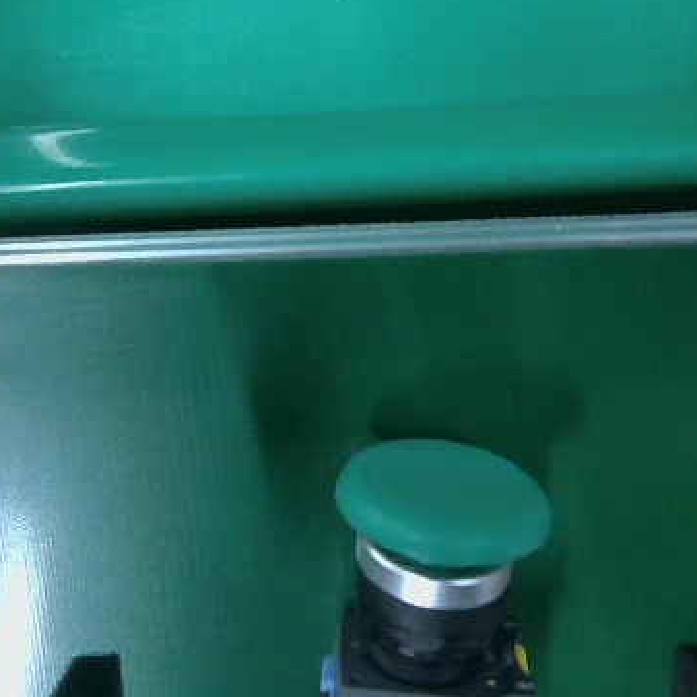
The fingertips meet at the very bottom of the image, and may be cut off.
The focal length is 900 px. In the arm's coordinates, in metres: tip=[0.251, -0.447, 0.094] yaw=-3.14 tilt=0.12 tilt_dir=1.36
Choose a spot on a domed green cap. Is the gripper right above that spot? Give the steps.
Domed green cap: at (443, 503)
Where the gripper would land: (390, 660)
Offset right in the picture ≈ 0.010 m
Offset up in the picture ≈ 0.027 m
Picture right, in the arm's axes = (cos(yaw), sin(yaw)) = (cos(-3.14), sin(-3.14)) = (-1.000, -0.002)
Picture up, in the arm's axes = (-sin(yaw), cos(yaw)) = (0.002, -1.000)
Move = offset right * picture right + offset up * picture up = 0.010 * (-1.000, -0.002) + 0.027 * (0.002, -1.000) = (-0.010, -0.027) m
Target = tip + move = (0.251, -0.447) + (-0.010, -0.027) = (0.241, -0.474) m
Length of the move = sqrt((-0.010)^2 + (-0.027)^2) = 0.029 m
Lined up (within 0.02 m)? 0.029 >= 0.02, so no
